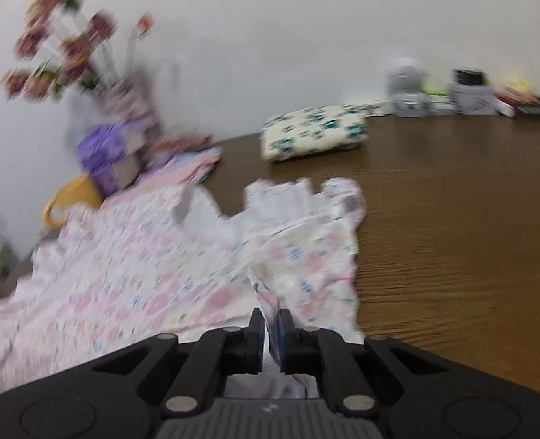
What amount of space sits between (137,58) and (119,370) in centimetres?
84.5

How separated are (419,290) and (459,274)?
0.040m

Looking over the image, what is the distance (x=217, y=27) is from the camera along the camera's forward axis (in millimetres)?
618

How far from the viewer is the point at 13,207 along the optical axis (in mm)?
1133

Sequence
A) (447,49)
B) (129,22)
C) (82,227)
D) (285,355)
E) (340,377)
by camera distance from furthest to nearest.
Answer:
1. (129,22)
2. (447,49)
3. (82,227)
4. (285,355)
5. (340,377)

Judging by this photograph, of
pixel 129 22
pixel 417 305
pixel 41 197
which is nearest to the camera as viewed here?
pixel 417 305

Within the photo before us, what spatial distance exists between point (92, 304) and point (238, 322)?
0.646ft

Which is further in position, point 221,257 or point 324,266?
point 221,257

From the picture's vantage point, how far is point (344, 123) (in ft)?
1.497

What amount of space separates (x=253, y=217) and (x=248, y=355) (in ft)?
0.780

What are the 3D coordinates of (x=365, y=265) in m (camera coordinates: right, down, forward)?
(0.081, 0.038, 0.245)

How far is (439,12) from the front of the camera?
1.605 ft

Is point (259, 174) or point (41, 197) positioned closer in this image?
point (259, 174)

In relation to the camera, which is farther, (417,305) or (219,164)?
(219,164)

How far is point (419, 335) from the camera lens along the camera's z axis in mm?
173

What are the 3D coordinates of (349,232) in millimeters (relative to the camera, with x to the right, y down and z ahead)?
(72, 11, 268)

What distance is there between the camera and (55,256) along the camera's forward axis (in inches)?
14.78

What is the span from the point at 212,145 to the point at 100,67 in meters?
0.368

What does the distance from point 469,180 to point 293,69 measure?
1.606 ft

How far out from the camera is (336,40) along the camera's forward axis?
59.0 centimetres

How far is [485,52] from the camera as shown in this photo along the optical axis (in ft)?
1.651

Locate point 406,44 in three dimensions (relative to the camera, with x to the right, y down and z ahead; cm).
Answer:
(30.7, -40.4, 55.6)

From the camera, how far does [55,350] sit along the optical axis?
0.238m
